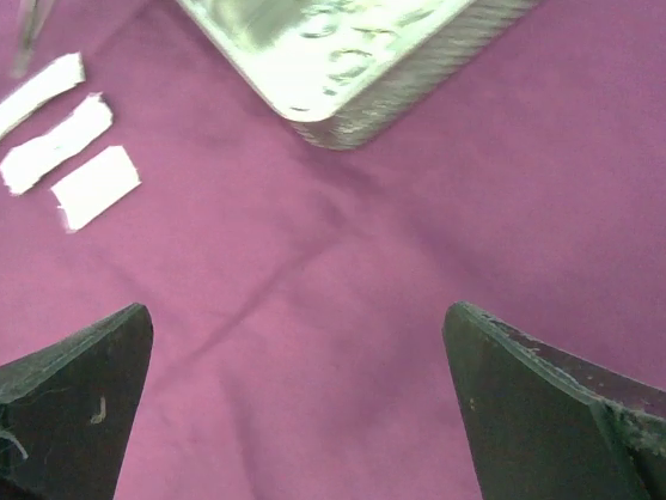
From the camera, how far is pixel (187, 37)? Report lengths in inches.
18 in.
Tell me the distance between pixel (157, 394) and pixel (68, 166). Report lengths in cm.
22 cm.
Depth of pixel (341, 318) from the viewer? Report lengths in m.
0.34 m.
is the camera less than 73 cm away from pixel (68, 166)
Yes.
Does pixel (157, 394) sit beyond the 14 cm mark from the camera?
Yes.
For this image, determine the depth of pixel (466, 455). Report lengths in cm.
29 cm.
